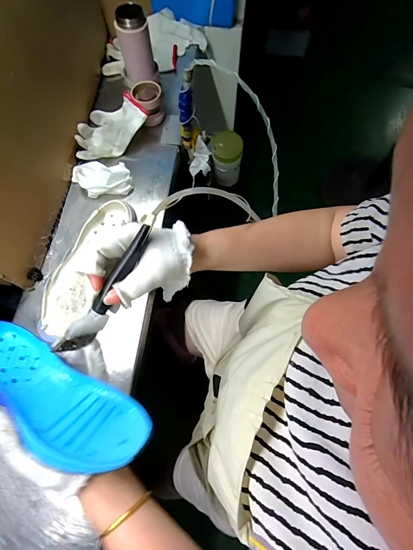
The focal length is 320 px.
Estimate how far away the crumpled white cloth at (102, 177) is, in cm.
65.8
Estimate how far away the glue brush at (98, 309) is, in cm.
31.3
